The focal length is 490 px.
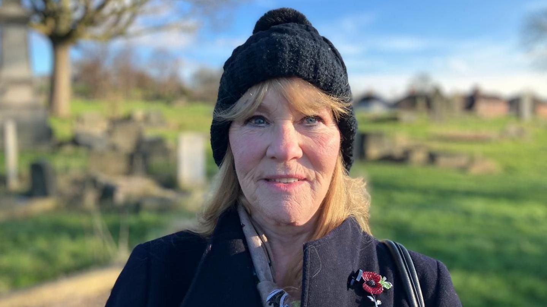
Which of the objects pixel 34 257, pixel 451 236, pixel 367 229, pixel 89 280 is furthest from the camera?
pixel 451 236

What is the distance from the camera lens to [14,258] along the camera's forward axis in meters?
5.39

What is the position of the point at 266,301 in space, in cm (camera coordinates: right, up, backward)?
(-3, -54, -179)

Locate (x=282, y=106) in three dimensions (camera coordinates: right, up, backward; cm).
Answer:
(4, 18, -186)

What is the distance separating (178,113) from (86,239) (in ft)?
78.3

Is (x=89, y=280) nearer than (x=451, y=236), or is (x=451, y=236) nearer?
(x=89, y=280)

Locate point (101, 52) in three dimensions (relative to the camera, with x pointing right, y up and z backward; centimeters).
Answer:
(-1055, 624, -2988)

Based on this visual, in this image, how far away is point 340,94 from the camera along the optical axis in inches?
77.0

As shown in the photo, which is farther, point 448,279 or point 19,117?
point 19,117

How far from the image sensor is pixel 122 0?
9.14 m

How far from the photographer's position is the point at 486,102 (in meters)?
66.1

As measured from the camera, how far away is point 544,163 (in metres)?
16.1

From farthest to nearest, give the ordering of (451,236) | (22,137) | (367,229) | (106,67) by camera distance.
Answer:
(106,67) → (22,137) → (451,236) → (367,229)

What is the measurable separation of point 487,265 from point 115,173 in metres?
7.43

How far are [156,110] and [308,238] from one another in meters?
26.8

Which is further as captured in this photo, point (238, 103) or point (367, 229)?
point (367, 229)

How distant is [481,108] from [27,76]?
193ft

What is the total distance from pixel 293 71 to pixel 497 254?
17.8 ft

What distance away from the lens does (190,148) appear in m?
9.79

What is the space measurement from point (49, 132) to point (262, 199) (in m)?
13.4

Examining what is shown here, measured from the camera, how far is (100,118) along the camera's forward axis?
18703 mm

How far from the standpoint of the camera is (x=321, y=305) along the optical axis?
69.2 inches

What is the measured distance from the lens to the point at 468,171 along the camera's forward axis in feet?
45.1
